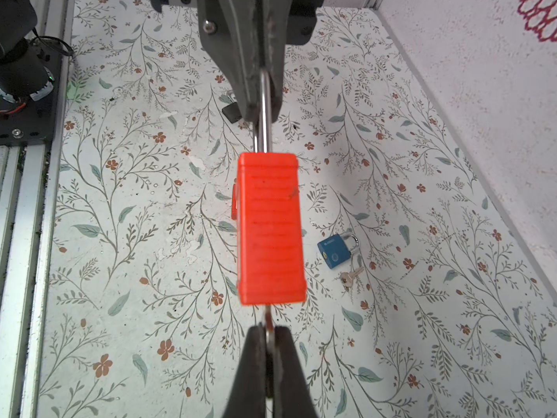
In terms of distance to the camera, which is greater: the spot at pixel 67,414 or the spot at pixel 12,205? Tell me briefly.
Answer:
The spot at pixel 12,205.
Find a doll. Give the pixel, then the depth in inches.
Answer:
No doll in view, so I can't say.
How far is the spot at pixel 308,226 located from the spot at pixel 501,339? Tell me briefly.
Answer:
Close to 12.3 inches.
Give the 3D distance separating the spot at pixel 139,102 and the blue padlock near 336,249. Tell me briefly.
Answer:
Close to 15.1 inches.
